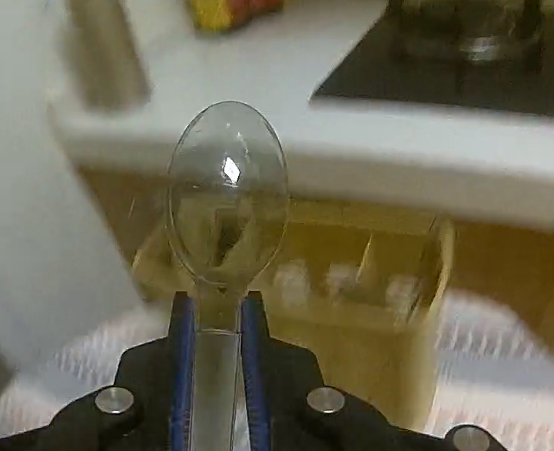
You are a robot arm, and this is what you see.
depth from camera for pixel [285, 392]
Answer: about 87 millimetres
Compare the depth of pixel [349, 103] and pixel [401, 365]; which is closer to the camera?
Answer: pixel [401, 365]
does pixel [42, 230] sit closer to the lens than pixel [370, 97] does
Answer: no
